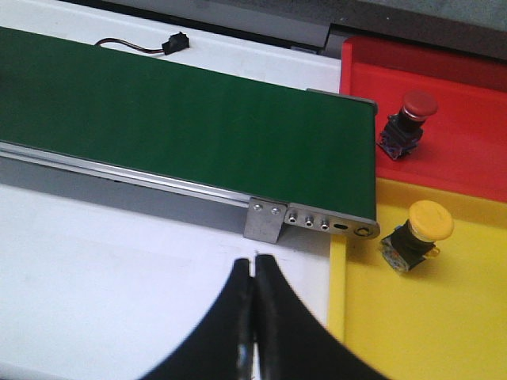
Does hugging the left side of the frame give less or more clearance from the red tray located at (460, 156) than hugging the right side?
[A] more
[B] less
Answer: A
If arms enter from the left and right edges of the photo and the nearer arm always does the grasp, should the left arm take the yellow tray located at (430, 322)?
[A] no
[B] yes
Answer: A
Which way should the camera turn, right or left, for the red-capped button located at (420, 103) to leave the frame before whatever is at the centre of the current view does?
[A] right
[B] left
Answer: B
